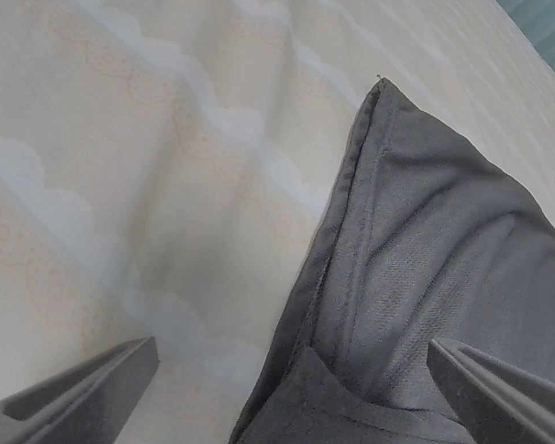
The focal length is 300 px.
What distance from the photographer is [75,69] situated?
102 mm

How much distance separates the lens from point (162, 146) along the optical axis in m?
0.110

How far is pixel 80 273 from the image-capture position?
8.6 cm

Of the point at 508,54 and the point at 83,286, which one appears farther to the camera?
the point at 508,54

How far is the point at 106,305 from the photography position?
87mm

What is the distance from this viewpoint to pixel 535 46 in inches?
38.04

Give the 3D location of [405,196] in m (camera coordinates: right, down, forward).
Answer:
(0.069, -0.013, 0.151)

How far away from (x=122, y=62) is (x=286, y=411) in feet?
0.508

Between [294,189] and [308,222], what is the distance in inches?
0.62

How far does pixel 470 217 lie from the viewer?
0.555 ft

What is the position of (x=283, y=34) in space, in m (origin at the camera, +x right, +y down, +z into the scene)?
(0.003, -0.110, 0.156)

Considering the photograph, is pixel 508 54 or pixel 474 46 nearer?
pixel 474 46

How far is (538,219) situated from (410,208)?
0.186 m

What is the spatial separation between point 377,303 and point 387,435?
5.7cm

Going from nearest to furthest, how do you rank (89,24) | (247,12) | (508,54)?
(89,24) → (247,12) → (508,54)

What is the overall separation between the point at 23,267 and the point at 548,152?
0.577 m

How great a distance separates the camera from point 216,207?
0.113 m

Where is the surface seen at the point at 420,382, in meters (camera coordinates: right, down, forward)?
(0.064, 0.074, 0.119)

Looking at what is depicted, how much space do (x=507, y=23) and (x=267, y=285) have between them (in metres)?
1.029

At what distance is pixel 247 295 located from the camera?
0.108 m

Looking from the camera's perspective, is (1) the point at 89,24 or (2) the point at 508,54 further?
(2) the point at 508,54

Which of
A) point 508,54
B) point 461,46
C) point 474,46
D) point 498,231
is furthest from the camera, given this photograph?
point 508,54

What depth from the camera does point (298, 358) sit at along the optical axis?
104 millimetres
